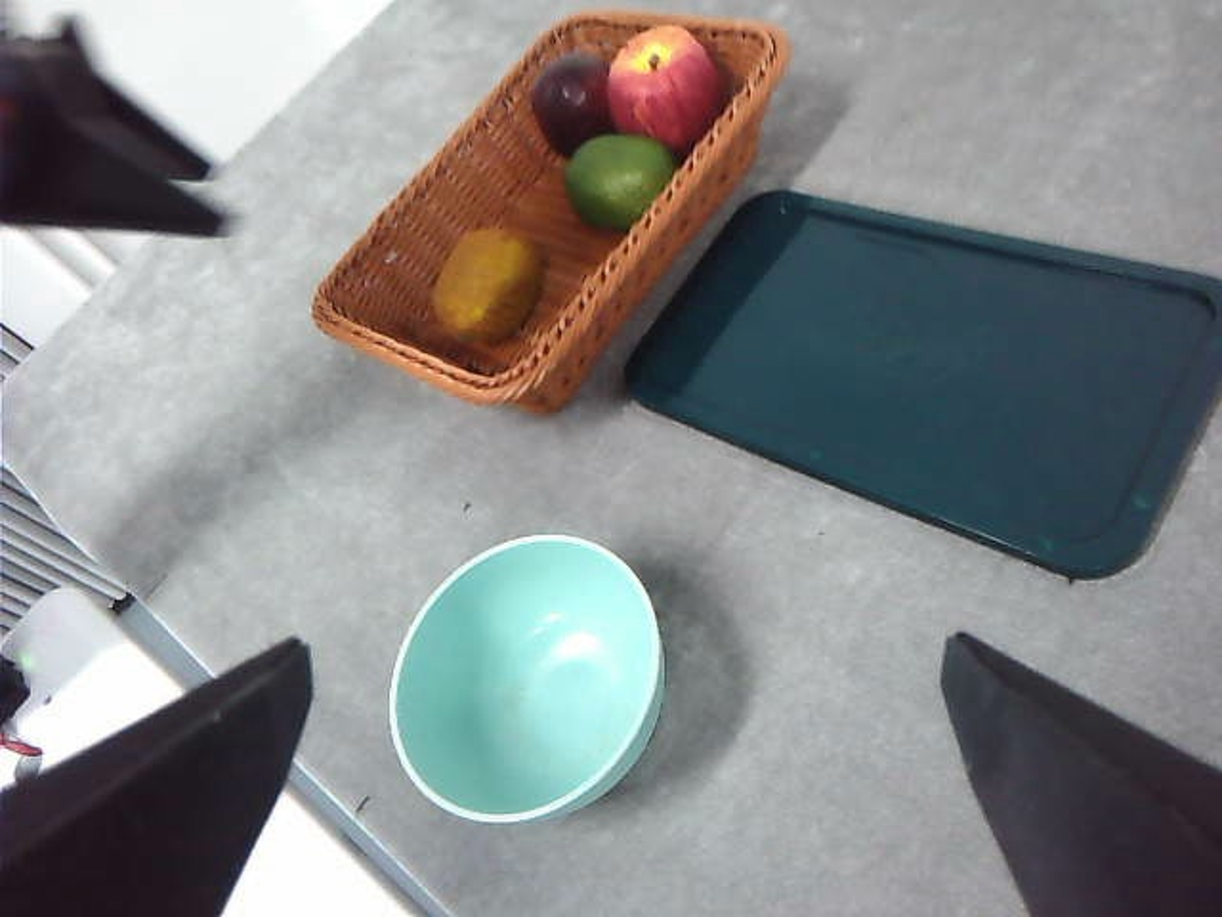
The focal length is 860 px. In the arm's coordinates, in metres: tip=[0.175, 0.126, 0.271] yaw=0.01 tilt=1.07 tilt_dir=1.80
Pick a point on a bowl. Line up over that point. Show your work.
Bowl: at (529, 677)
Going straight down, the gripper lands: below the picture
Offset right in the picture: about -0.141 m
Offset up in the picture: about 0.114 m
Picture right, in the arm's axes = (cos(yaw), sin(yaw)) = (cos(0.01), sin(0.01)) = (1.000, 0.010)
Picture up, in the arm's axes = (-sin(yaw), cos(yaw)) = (-0.010, 1.000)
Move = offset right * picture right + offset up * picture up = -0.141 * (1.000, 0.010) + 0.114 * (-0.010, 1.000) = (-0.142, 0.113) m
Goal = tip + move = (0.175, 0.126) + (-0.142, 0.113) = (0.033, 0.239) m
Distance to move = sqrt((-0.142)^2 + 0.113^2) = 0.181 m
Lined up to begin with (within 0.02 m)? 0.181 >= 0.02, so no
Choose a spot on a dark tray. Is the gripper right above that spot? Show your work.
Dark tray: at (936, 373)
Going straight down, the gripper lands: below the picture
Offset right in the picture: about 0.071 m
Offset up in the picture: about 0.239 m
Picture right, in the arm's axes = (cos(yaw), sin(yaw)) = (cos(0.01), sin(0.01)) = (1.000, 0.010)
Picture up, in the arm's axes = (-sin(yaw), cos(yaw)) = (-0.010, 1.000)
Move = offset right * picture right + offset up * picture up = 0.071 * (1.000, 0.010) + 0.239 * (-0.010, 1.000) = (0.069, 0.240) m
Goal = tip + move = (0.175, 0.126) + (0.069, 0.240) = (0.244, 0.366) m
Distance to move = sqrt(0.069^2 + 0.240^2) = 0.250 m
Lined up (within 0.02 m)? 0.250 >= 0.02, so no
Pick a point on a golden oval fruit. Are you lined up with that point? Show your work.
Golden oval fruit: at (487, 285)
Going straight down, the gripper lands: below the picture
Offset right in the picture: about -0.153 m
Offset up in the picture: about 0.327 m
Picture right, in the arm's axes = (cos(yaw), sin(yaw)) = (cos(0.01), sin(0.01)) = (1.000, 0.010)
Picture up, in the arm's axes = (-sin(yaw), cos(yaw)) = (-0.010, 1.000)
Move = offset right * picture right + offset up * picture up = -0.153 * (1.000, 0.010) + 0.327 * (-0.010, 1.000) = (-0.156, 0.325) m
Goal = tip + move = (0.175, 0.126) + (-0.156, 0.325) = (0.019, 0.451) m
Distance to move = sqrt((-0.156)^2 + 0.325^2) = 0.361 m
Lined up (within 0.02 m)? 0.361 >= 0.02, so no
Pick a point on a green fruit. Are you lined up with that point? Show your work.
Green fruit: at (615, 176)
Going straight down, the gripper lands: below the picture
Offset right in the picture: about -0.072 m
Offset up in the picture: about 0.381 m
Picture right, in the arm's axes = (cos(yaw), sin(yaw)) = (cos(0.01), sin(0.01)) = (1.000, 0.010)
Picture up, in the arm's axes = (-sin(yaw), cos(yaw)) = (-0.010, 1.000)
Move = offset right * picture right + offset up * picture up = -0.072 * (1.000, 0.010) + 0.381 * (-0.010, 1.000) = (-0.076, 0.380) m
Goal = tip + move = (0.175, 0.126) + (-0.076, 0.380) = (0.099, 0.506) m
Distance to move = sqrt((-0.076)^2 + 0.380^2) = 0.388 m
Lined up (within 0.02 m)? 0.388 >= 0.02, so no
